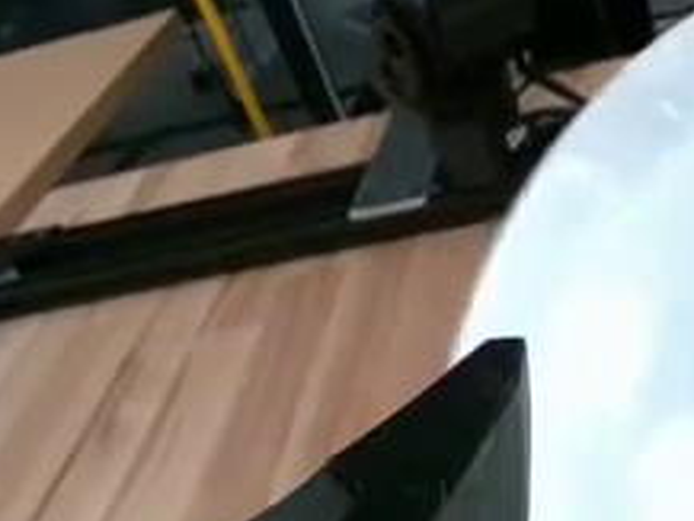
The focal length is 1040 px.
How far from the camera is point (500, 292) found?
29.6cm

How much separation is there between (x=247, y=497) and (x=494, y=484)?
43.0cm

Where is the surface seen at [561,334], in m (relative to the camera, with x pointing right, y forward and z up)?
(0.061, 0.288, -0.021)

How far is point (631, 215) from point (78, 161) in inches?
34.40

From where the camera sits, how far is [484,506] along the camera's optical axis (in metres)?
0.081

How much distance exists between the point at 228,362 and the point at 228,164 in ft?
0.824

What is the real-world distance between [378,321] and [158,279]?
185mm

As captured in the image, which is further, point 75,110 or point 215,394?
point 75,110

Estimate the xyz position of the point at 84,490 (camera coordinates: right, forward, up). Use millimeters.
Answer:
(-126, 553, -114)

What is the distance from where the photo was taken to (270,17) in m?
2.057

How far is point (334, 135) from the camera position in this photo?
2.553 ft

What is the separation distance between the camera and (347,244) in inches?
25.52

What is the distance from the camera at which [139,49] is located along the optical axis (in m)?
1.184

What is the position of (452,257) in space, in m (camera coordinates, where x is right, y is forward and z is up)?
(0.062, 0.597, 0.002)

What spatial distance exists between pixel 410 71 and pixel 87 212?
0.352 meters

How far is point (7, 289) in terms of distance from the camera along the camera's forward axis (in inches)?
29.26

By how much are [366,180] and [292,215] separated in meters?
0.056

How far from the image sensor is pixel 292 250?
0.663 m

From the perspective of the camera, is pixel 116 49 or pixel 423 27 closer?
pixel 423 27

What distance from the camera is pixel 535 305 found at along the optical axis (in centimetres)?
29.4
